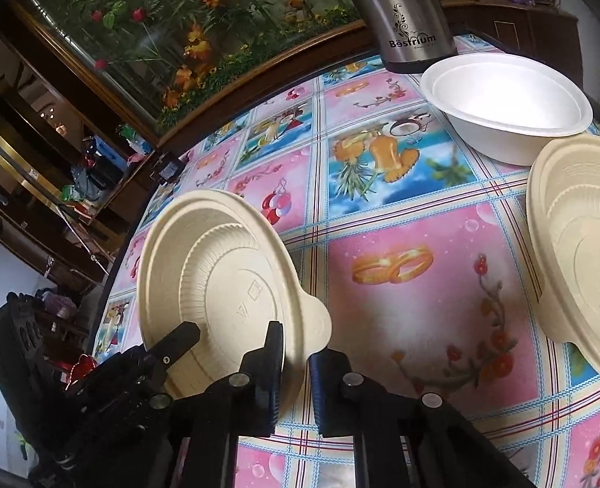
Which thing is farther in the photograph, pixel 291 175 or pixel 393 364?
pixel 291 175

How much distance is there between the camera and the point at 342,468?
0.334 ft

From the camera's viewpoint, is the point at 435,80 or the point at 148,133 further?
the point at 148,133

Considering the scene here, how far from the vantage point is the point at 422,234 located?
0.16 metres

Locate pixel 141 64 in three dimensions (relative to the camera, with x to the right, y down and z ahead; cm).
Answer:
(-81.9, -97.3, 93.9)

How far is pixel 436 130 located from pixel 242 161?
272 mm

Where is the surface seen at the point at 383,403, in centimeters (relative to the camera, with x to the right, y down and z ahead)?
(2.5, 4.6, 6.3)

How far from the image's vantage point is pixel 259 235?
112 millimetres

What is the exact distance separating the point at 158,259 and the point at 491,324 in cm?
21.8

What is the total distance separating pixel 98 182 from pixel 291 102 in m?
1.61

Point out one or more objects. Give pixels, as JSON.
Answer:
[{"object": "beige bowl", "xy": [582, 246]}, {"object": "white bowl", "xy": [505, 94]}]

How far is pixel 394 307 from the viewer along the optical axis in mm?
145

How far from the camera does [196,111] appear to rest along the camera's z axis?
3.717 ft

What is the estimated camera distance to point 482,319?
113mm

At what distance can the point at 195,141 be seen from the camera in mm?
602

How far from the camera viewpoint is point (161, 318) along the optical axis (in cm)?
17.0

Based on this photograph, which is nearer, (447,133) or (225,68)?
(447,133)

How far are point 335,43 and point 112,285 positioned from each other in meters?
1.16
